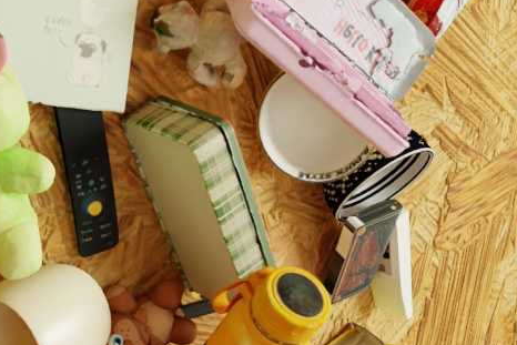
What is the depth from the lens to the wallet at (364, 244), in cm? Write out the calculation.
Opposite edges: (381, 201), (349, 297)
Real size across the view ≈ 11.0 cm
Apparent size = √((381 - 349)² + (297 - 201)²) = 101 px
Focal length ≈ 1020 px
Depth = focal length · real size / apparent size = 1020 · 11.0 / 101 = 111.1 cm
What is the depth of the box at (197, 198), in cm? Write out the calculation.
Opposite edges: (163, 96), (236, 281)
Real size across the view ≈ 17.7 cm
Apparent size = √((236 - 163)² + (281 - 96)²) = 199 px
Depth = focal length · real size / apparent size = 1020 · 17.7 / 199 = 90.7 cm
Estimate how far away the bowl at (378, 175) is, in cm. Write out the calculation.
Opposite edges: (329, 208), (431, 147)
Real size across the view ≈ 12.4 cm
Apparent size = √((431 - 329)² + (208 - 147)²) = 119 px
Depth = focal length · real size / apparent size = 1020 · 12.4 / 119 = 106.3 cm
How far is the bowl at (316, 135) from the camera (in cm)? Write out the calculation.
Opposite edges: (265, 93), (356, 169)
Real size across the view ≈ 11.4 cm
Apparent size = √((356 - 265)² + (169 - 93)²) = 119 px
Depth = focal length · real size / apparent size = 1020 · 11.4 / 119 = 97.7 cm
